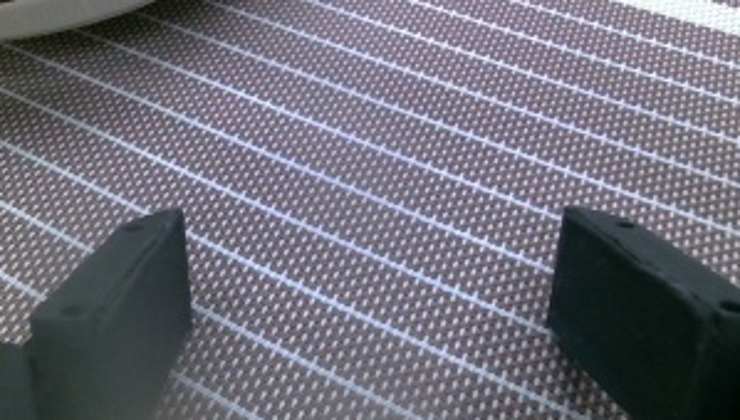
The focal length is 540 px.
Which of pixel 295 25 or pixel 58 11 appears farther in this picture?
pixel 295 25

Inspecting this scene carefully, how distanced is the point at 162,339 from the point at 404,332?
0.046 metres

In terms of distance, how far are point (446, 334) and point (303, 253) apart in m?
0.033

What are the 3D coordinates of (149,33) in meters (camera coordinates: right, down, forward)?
(-0.060, -0.048, 0.140)

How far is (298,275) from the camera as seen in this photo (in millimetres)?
108

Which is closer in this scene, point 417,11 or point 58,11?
point 58,11

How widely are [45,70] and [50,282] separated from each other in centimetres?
6.2

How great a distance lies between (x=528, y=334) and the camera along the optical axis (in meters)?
0.106

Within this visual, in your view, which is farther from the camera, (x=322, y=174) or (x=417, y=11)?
(x=417, y=11)

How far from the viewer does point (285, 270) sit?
0.356ft

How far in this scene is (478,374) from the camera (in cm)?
10.1

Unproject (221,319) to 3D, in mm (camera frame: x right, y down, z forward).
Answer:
(-29, 21, 103)

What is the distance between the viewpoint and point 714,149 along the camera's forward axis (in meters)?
0.131

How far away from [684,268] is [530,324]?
3.8cm

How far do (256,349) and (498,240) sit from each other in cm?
5.4

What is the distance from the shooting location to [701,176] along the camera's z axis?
12.7 centimetres

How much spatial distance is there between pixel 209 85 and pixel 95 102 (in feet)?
0.093

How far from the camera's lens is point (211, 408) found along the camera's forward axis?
0.309 feet

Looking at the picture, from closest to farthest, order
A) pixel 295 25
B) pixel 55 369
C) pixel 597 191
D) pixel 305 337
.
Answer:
1. pixel 55 369
2. pixel 305 337
3. pixel 597 191
4. pixel 295 25

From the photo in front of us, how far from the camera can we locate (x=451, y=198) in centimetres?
12.0

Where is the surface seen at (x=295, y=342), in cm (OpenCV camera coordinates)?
(-1.4, 2.5, 10.1)

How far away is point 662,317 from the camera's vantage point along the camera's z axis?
0.070 metres

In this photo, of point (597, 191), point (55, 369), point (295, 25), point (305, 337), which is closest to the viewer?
point (55, 369)
